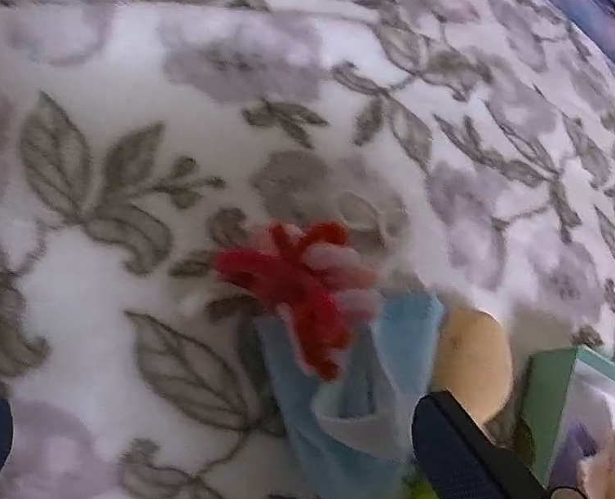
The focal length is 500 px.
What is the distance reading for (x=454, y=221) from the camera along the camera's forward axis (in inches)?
9.31

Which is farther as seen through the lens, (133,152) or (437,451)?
(133,152)

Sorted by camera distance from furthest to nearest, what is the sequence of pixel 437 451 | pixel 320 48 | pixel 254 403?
pixel 320 48 → pixel 254 403 → pixel 437 451

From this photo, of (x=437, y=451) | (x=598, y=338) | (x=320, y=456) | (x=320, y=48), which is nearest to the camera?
(x=437, y=451)

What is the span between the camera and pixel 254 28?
0.670ft

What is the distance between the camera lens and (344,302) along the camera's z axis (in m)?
0.15

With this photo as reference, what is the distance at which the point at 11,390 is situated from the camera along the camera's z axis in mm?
141

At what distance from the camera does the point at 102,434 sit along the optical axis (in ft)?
0.49

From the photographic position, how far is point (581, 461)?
19.0 cm

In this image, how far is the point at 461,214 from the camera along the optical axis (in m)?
0.24

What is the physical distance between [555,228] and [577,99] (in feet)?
0.41

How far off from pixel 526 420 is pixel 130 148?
0.22 metres

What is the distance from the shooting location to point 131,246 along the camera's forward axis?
0.17 meters

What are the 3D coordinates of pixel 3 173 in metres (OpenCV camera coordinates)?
(-0.110, -0.029, 0.157)

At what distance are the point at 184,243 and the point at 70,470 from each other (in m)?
0.09

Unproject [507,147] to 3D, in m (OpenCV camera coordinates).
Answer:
(0.118, -0.058, 0.270)

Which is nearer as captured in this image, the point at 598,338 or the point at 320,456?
the point at 320,456

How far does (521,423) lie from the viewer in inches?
8.75

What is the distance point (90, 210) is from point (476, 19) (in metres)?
0.27

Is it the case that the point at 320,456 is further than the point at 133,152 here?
No

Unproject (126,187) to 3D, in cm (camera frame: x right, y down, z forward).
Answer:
(-6.7, -2.4, 17.6)

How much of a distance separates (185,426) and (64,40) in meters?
0.16

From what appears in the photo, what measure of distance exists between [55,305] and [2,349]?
2.5 cm
